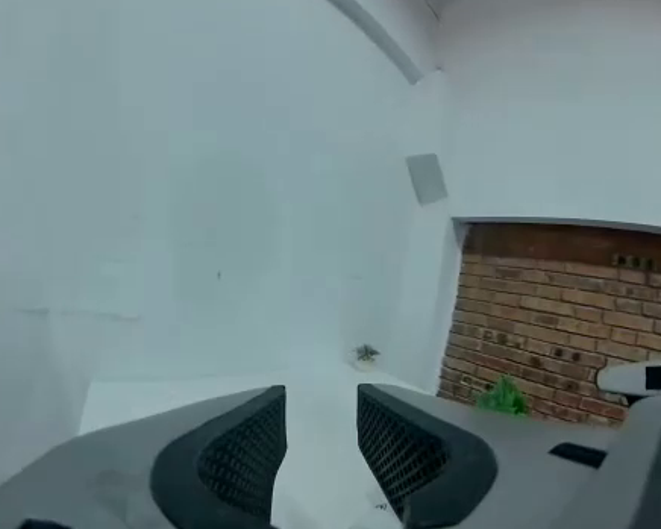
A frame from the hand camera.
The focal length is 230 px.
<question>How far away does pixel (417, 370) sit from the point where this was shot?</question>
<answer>900 mm.</answer>
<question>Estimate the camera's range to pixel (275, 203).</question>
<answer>550 mm.</answer>
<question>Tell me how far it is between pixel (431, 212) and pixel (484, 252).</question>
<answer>319 mm.</answer>
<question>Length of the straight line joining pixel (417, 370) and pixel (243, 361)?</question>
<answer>740 mm.</answer>
